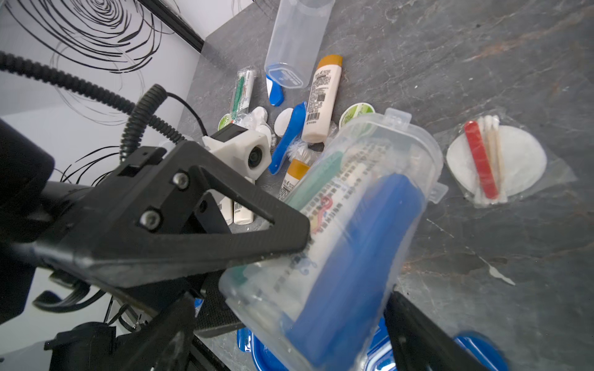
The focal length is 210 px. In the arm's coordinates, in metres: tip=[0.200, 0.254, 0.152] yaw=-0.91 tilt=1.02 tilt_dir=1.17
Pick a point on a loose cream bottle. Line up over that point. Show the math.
Loose cream bottle: at (321, 100)
Going straight down, the gripper lands at: (292, 303)
Error right in the image: about -0.039 m (measured in the arm's xy plane; from this camera angle, the point appears right of the landing spot)
Error up in the image: about 0.210 m
Image right, in the arm's axes = (cos(yaw), sin(yaw)) = (cos(-0.91), sin(-0.91)) = (0.614, -0.790)
Image up, in the arm's axes = (-sin(yaw), cos(yaw)) = (0.790, 0.614)
Move = error right * image right + error up * image up = -0.039 * (0.614, -0.790) + 0.210 * (0.790, 0.614) = (0.142, 0.160) m
New position = tip + move = (0.200, 0.254) + (0.142, 0.160) = (0.342, 0.414) m
Distance to move = sqrt(0.142^2 + 0.160^2) = 0.214 m
Lined up already (within 0.02 m)? 0.214 >= 0.02, so no
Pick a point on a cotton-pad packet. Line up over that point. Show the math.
Cotton-pad packet: at (495, 161)
Going straight down, the gripper lands at: (292, 303)
Error right in the image: about 0.102 m
Error up in the image: about 0.093 m
Image right, in the arm's axes = (cos(yaw), sin(yaw)) = (cos(-0.91), sin(-0.91)) = (0.614, -0.790)
Image up, in the arm's axes = (-sin(yaw), cos(yaw)) = (0.790, 0.614)
Move = error right * image right + error up * image up = 0.102 * (0.614, -0.790) + 0.093 * (0.790, 0.614) = (0.136, -0.023) m
New position = tip + move = (0.200, 0.254) + (0.136, -0.023) = (0.336, 0.231) m
Distance to move = sqrt(0.136^2 + (-0.023)^2) = 0.138 m
Lined up already (within 0.02 m)? 0.138 >= 0.02, so no
